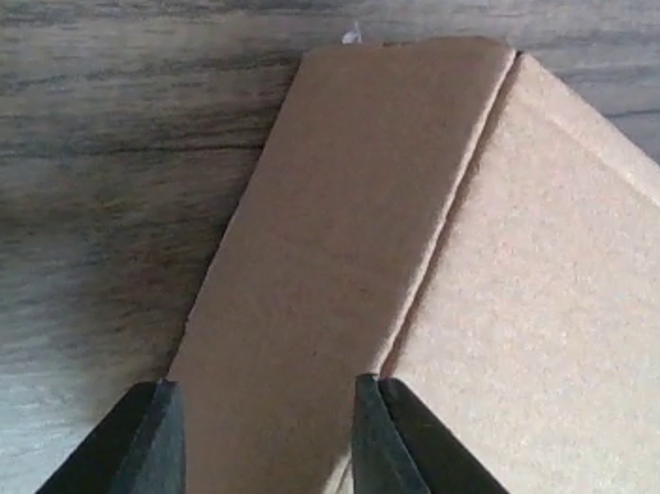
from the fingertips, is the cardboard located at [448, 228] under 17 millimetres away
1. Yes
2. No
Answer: 2.
